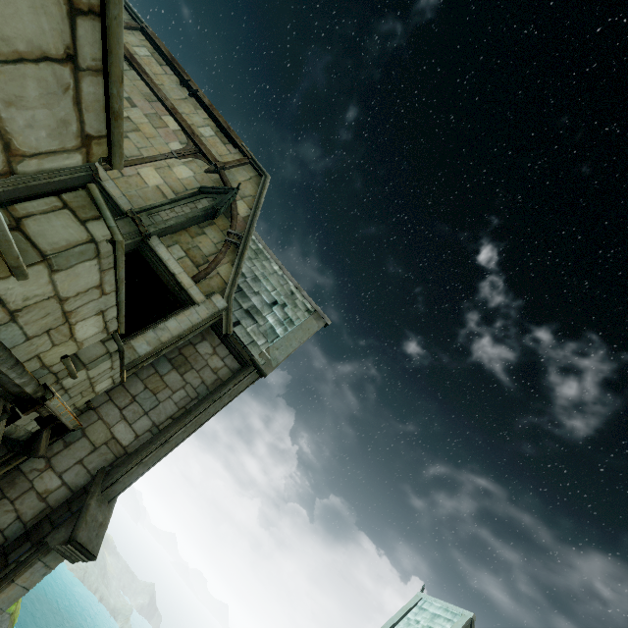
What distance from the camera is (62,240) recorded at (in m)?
2.80

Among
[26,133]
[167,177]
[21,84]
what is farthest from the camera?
[167,177]

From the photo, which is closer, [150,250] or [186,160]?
[150,250]

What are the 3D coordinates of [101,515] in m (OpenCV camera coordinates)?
(-4.80, 4.56, 7.10)

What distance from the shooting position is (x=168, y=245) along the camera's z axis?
34.0 feet

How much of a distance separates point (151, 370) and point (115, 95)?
27.3 ft

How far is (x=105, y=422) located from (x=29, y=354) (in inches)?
200

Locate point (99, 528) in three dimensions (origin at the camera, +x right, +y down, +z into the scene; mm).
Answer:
(-4753, 4753, 6961)

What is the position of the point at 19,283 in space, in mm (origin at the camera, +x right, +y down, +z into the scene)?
(-2522, -264, 2686)

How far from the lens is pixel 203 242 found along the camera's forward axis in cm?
1105

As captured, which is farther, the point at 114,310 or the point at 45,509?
the point at 45,509

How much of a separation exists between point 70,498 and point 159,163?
35.0 feet

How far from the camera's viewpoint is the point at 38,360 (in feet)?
13.3

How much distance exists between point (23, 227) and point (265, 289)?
10.3m

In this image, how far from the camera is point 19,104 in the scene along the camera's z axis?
1.63 m

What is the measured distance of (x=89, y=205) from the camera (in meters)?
3.04

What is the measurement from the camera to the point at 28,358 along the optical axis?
3.82 meters

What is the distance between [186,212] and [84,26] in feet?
32.7

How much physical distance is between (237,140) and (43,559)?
1465cm

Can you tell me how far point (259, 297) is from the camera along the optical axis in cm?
1246

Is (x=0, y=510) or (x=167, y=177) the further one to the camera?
(x=167, y=177)

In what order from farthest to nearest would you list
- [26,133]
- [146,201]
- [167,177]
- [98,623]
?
[98,623], [167,177], [146,201], [26,133]

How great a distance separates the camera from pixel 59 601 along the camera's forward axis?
64.9 m
